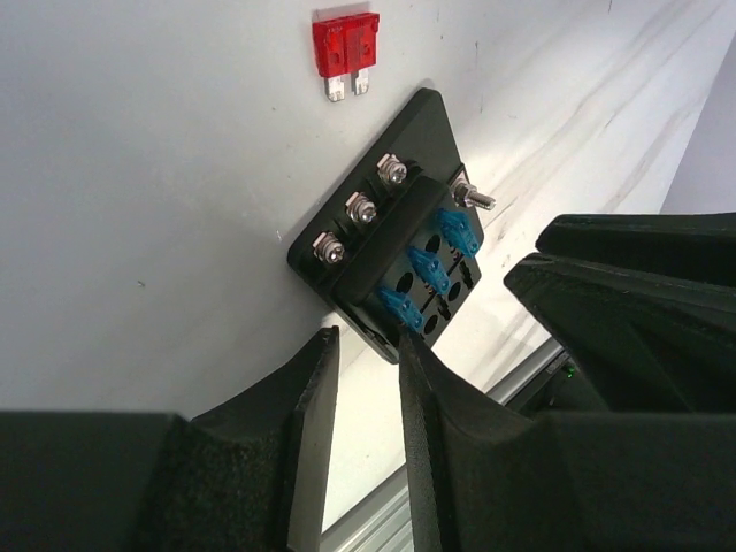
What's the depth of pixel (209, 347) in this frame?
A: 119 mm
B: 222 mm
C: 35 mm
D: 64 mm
A
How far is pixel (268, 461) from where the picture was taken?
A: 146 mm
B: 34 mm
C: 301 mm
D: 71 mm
D
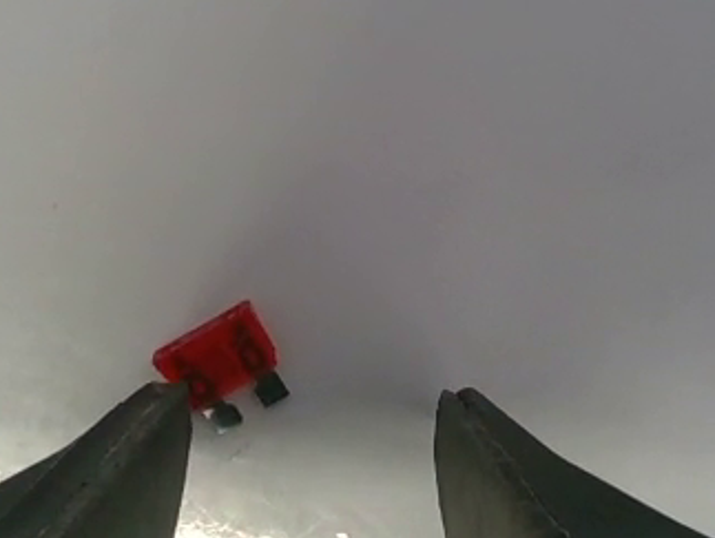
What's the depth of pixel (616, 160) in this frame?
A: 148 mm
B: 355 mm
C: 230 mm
A
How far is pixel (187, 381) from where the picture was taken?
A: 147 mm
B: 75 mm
A
